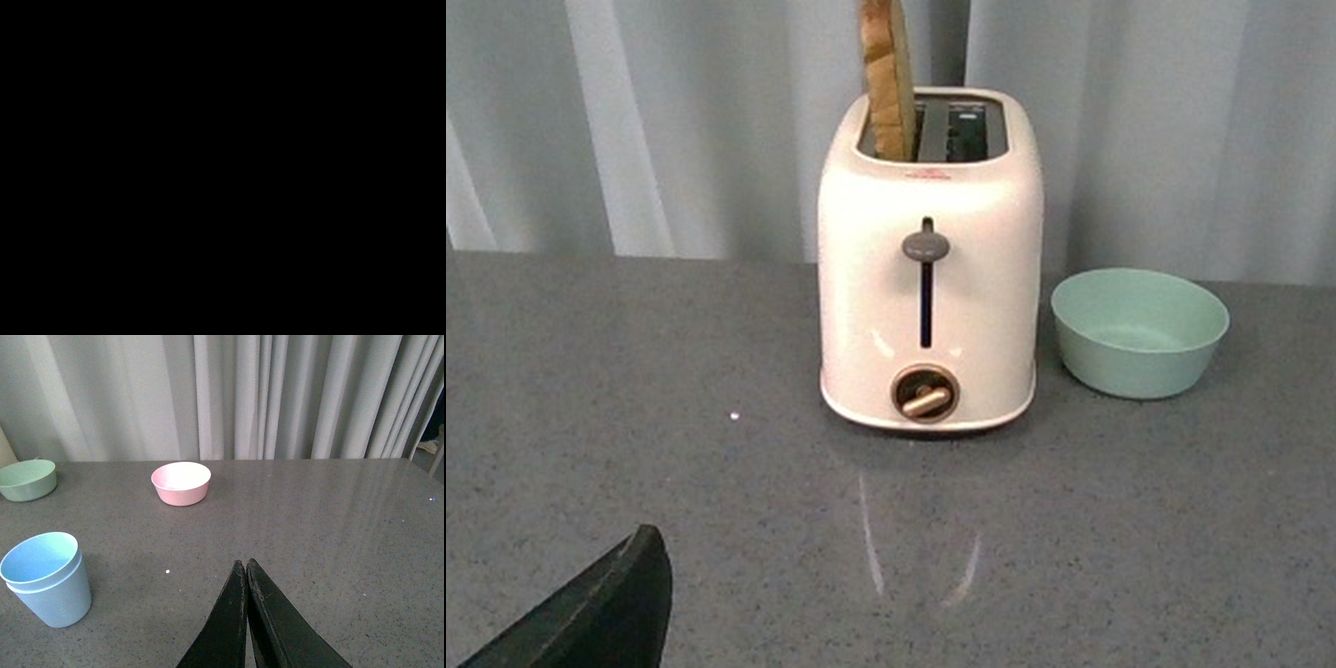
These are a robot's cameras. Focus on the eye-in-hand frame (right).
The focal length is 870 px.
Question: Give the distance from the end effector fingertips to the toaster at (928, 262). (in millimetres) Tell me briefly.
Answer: 363 millimeters in a straight line.

